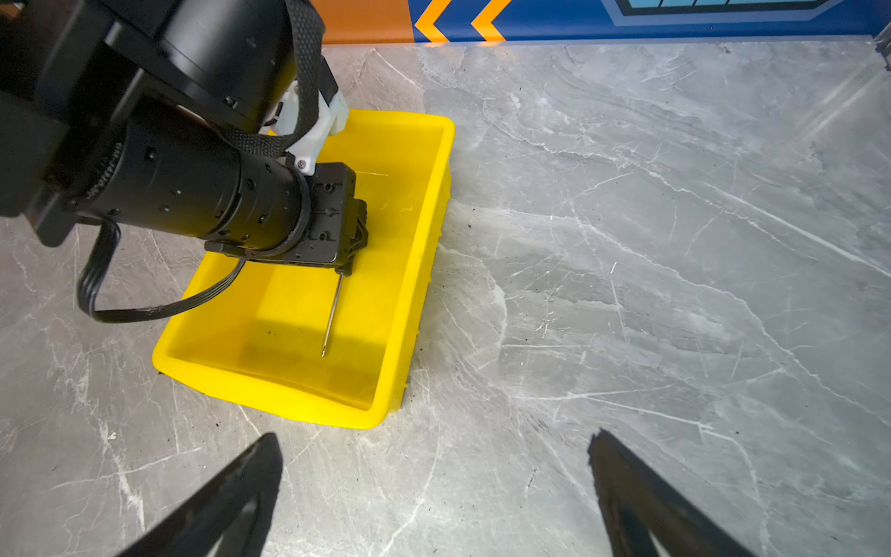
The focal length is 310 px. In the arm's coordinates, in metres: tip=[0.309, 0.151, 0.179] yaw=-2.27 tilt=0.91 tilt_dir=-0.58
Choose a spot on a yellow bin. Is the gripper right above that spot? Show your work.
Yellow bin: pixel (239, 349)
Going straight down, the gripper lands at: (464, 434)
Error right in the picture ≈ -0.203 m
Error up in the picture ≈ 0.067 m
Picture right, in the arm's axes = (cos(yaw), sin(yaw)) = (cos(-2.27), sin(-2.27)) = (-0.644, -0.765)
Picture up, in the arm's axes = (-sin(yaw), cos(yaw)) = (0.765, -0.644)
Move = error right × picture right + error up × picture up = -0.203 × (-0.644, -0.765) + 0.067 × (0.765, -0.644) = (0.182, 0.112) m
Goal = tip + move = (0.309, 0.151) + (0.182, 0.112) = (0.491, 0.263) m
Length of the move = √(0.182² + 0.112²) = 0.214 m
Lined up (within 0.02 m)? 0.214 ≥ 0.02, so no
